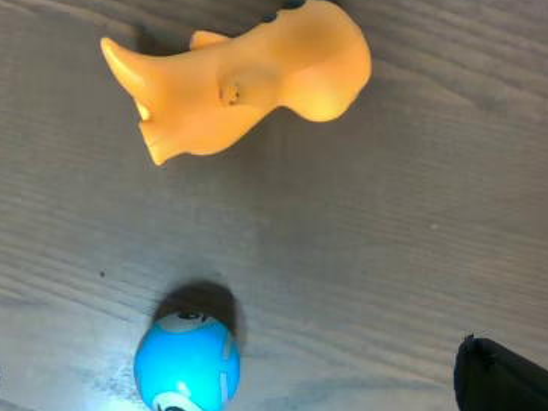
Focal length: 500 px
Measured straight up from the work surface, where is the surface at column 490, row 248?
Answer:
About 0.0 cm
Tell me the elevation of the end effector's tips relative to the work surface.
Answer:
About 21.7 cm
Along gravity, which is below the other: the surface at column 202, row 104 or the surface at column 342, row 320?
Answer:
The surface at column 342, row 320
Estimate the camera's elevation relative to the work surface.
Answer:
About 31.5 cm
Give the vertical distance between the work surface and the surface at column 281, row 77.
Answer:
About 5.9 cm
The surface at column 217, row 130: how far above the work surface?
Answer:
About 5.3 cm
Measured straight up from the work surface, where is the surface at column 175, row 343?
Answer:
About 5.2 cm
